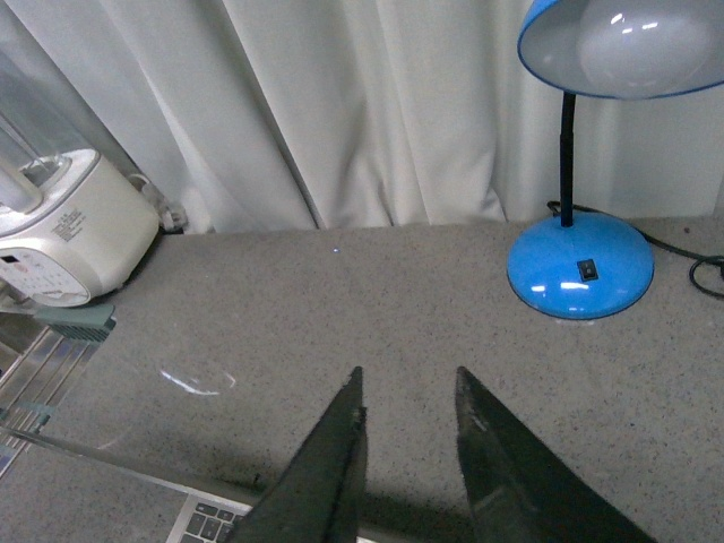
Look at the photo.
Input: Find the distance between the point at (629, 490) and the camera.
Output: Relative to the camera, the point at (629, 490) sits at a depth of 32.7 centimetres.
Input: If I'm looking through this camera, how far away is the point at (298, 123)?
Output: The camera is separated from the point at (298, 123) by 50.5 centimetres.
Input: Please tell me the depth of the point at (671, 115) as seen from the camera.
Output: The point at (671, 115) lies at roughly 39.1 centimetres from the camera.
